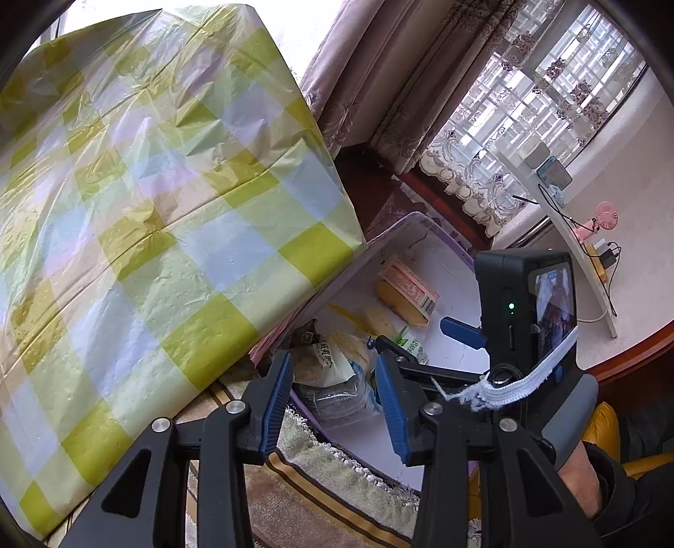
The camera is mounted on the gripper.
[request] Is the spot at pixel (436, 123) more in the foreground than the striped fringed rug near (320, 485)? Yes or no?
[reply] No.
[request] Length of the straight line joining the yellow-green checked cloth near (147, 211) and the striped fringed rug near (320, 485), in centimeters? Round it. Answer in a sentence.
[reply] Measured in 3D, the distance from the yellow-green checked cloth near (147, 211) to the striped fringed rug near (320, 485) is 23cm.
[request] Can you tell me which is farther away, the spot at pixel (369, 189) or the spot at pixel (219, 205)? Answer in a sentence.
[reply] Depth comparison of the spot at pixel (369, 189) and the spot at pixel (219, 205): the farther is the spot at pixel (369, 189).
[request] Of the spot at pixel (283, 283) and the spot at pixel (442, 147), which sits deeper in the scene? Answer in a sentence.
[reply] Of the spot at pixel (283, 283) and the spot at pixel (442, 147), the one with the larger depth is the spot at pixel (442, 147).
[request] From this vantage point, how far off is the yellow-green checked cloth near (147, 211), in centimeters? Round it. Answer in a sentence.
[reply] The scene depth at the yellow-green checked cloth near (147, 211) is 17cm.
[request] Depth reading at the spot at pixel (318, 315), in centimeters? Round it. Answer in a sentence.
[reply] From the look of it, the spot at pixel (318, 315) is 31cm from the camera.
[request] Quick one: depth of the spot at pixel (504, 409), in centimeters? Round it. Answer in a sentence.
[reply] In this image, the depth of the spot at pixel (504, 409) is roughly 10cm.
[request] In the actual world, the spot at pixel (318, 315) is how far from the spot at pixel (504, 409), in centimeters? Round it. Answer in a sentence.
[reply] The spot at pixel (318, 315) and the spot at pixel (504, 409) are 23cm apart.
